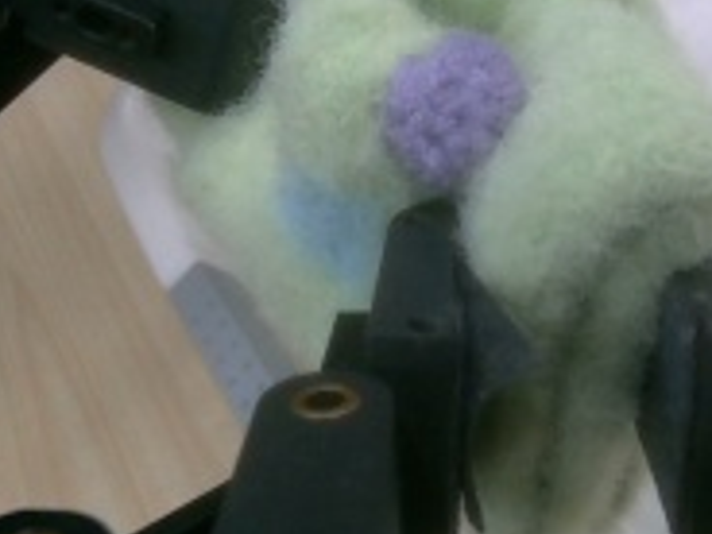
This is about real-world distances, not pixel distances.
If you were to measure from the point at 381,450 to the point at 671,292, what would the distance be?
37 millimetres

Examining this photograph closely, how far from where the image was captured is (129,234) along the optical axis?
32.2 cm

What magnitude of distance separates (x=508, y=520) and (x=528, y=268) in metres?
0.031

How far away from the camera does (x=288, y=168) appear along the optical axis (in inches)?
4.10

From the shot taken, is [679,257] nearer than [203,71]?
Yes

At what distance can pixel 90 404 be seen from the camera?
29.8 cm

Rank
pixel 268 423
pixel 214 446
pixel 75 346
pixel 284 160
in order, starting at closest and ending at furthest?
pixel 268 423, pixel 284 160, pixel 214 446, pixel 75 346

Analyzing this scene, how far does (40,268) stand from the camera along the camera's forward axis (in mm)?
337

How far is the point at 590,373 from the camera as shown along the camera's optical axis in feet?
0.288

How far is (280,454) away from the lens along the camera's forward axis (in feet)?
0.206

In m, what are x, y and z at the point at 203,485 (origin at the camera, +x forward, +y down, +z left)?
(0.264, 0.065, 0.044)

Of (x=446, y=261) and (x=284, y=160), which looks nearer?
(x=446, y=261)

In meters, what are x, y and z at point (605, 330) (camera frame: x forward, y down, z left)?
(0.086, 0.007, -0.026)

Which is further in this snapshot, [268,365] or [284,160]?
[268,365]

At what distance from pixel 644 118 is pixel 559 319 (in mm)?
22

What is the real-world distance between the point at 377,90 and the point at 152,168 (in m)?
0.125

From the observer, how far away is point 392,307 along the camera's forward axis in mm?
76

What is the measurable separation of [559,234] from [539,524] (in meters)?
0.035

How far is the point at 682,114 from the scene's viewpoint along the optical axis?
81mm

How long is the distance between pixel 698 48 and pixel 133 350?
208mm

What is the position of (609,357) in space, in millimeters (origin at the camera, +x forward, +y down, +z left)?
(87, 10, -27)

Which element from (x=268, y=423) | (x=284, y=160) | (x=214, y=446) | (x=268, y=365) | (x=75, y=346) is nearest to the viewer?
(x=268, y=423)

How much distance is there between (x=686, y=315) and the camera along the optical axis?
75 millimetres
